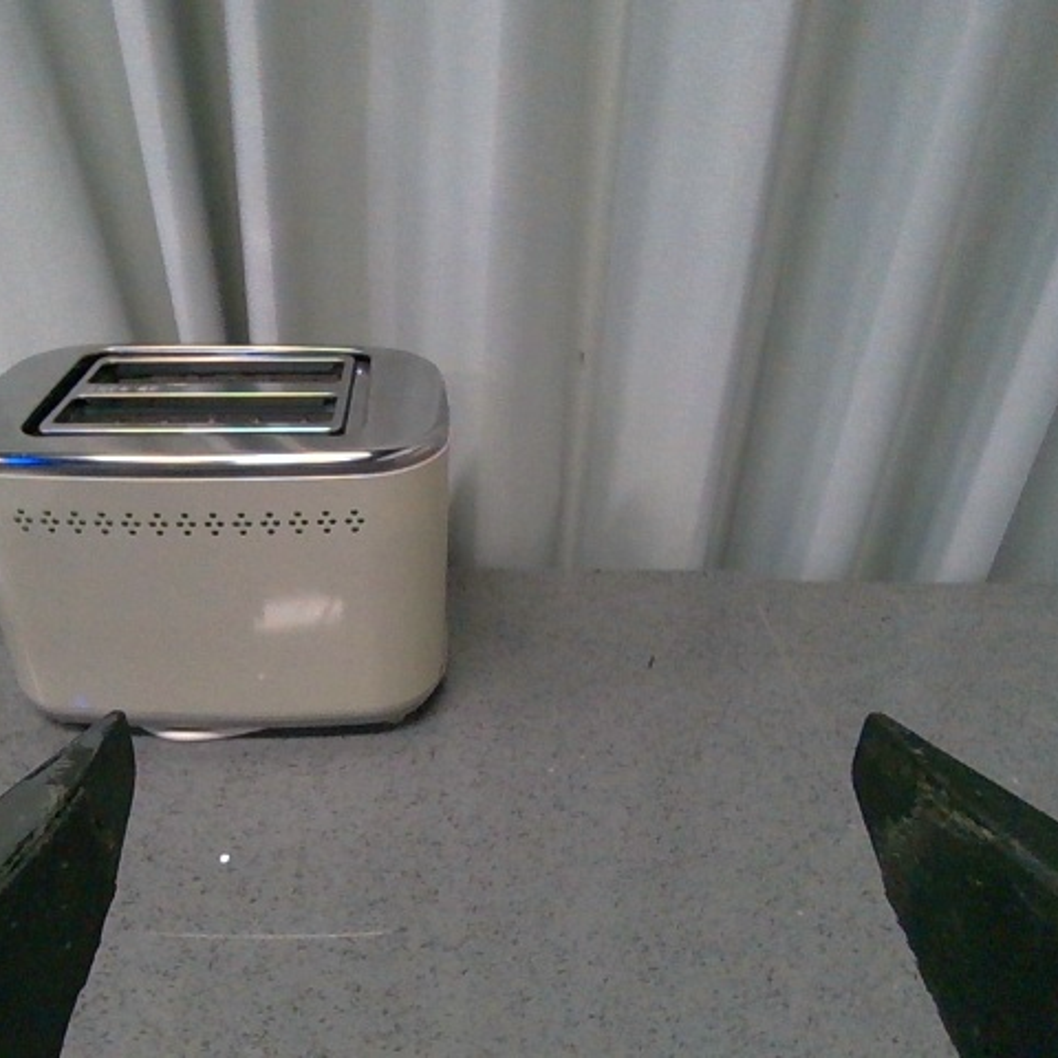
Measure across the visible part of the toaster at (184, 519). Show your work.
True size: about 22.5 cm
Opposite edges: (183, 737), (186, 347)
Size in the image = sqrt((186 - 183)^2 + (737 - 347)^2) = 390 px
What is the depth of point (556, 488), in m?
0.669
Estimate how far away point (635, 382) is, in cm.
61.1
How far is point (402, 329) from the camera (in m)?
0.620
